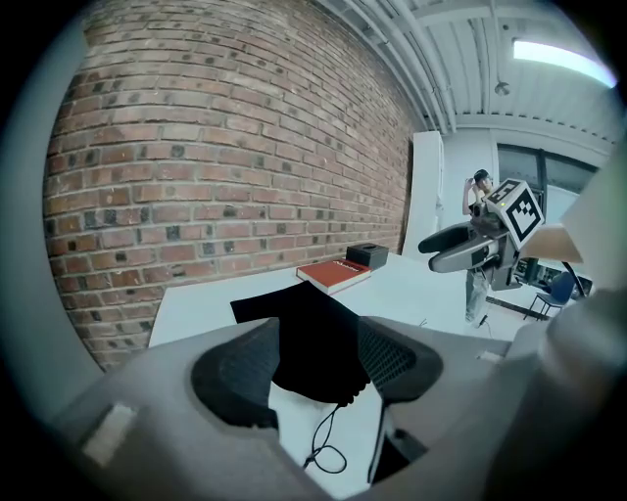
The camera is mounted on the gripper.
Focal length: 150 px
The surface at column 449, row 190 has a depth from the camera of 1.171 metres.
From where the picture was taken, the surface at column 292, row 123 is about 0.464 metres away.
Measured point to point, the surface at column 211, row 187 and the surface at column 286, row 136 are 0.325 metres apart.
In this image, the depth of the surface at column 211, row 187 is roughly 0.367 metres.
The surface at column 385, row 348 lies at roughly 0.060 metres from the camera.
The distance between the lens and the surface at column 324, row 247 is 0.734 metres.
